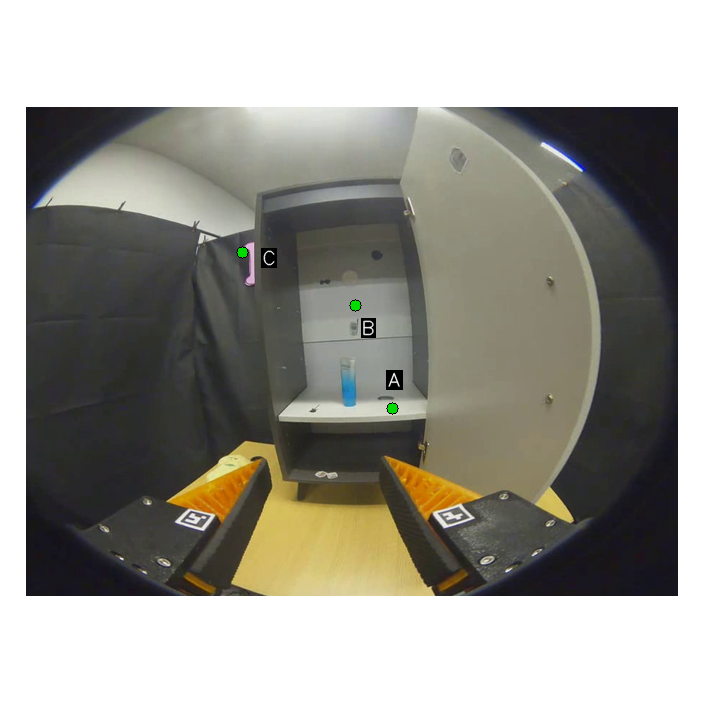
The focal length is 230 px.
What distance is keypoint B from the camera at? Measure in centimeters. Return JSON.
{"answer_cm": 73.7}
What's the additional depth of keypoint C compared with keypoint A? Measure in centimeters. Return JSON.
{"answer_cm": 61.7}
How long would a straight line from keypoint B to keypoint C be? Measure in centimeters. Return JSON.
{"answer_cm": 89.2}
